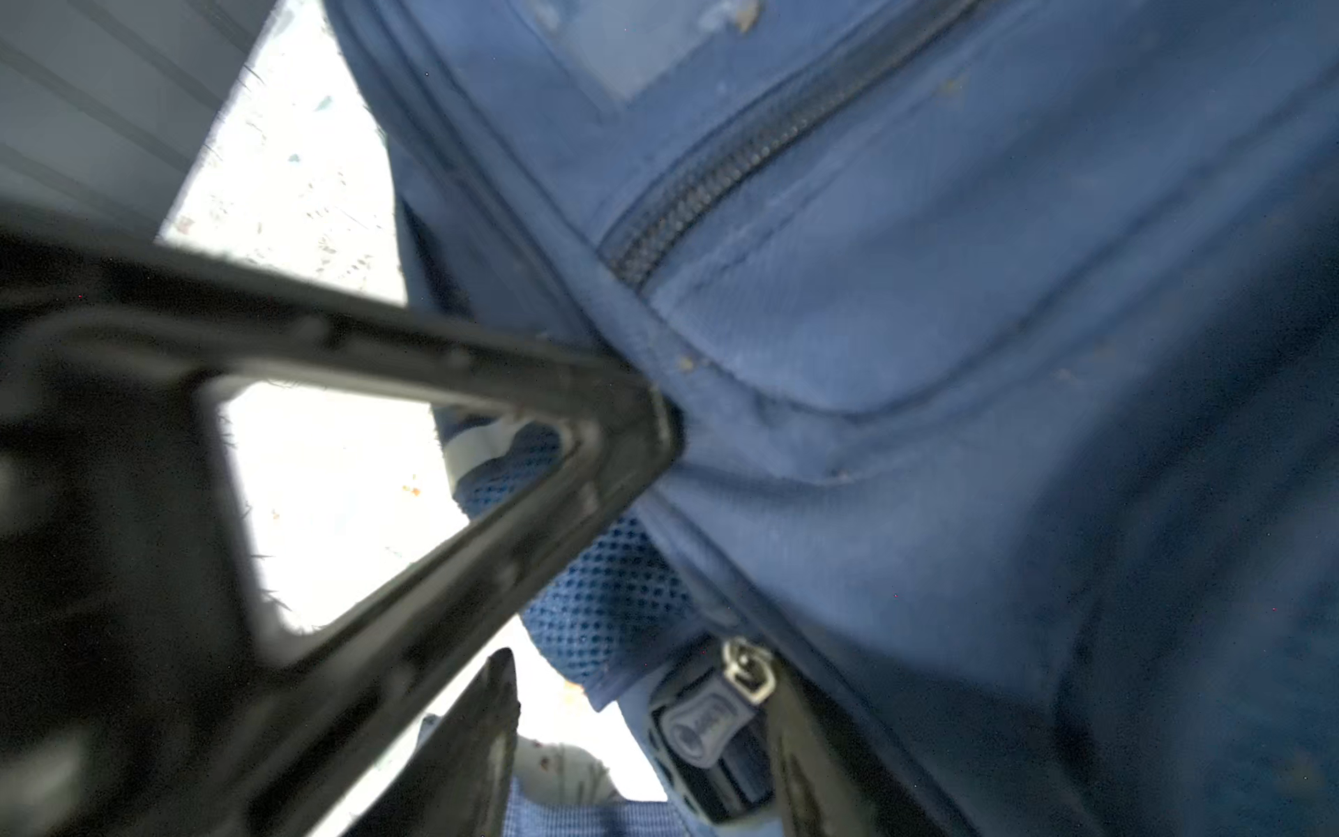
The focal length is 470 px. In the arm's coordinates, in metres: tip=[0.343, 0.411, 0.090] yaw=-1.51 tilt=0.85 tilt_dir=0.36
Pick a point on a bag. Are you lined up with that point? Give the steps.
Bag: pixel (950, 239)
Going straight down, the gripper lands at: (712, 636)
Error right in the picture ≈ 0.059 m
Error up in the picture ≈ 0.059 m
Picture right, in the arm's axes = (cos(yaw), sin(yaw)) = (cos(-1.51), sin(-1.51)) = (0.061, -0.998)
Picture up, in the arm's axes = (-sin(yaw), cos(yaw)) = (0.998, 0.061)
Move = error right × picture right + error up × picture up = 0.059 × (0.061, -0.998) + 0.059 × (0.998, 0.061) = (0.062, -0.055) m
Goal = tip + move = (0.343, 0.411) + (0.062, -0.055) = (0.405, 0.356) m
Length of the move = √(0.062² + (-0.055)²) = 0.083 m
Lined up (within 0.02 m)? 0.083 ≥ 0.02, so no
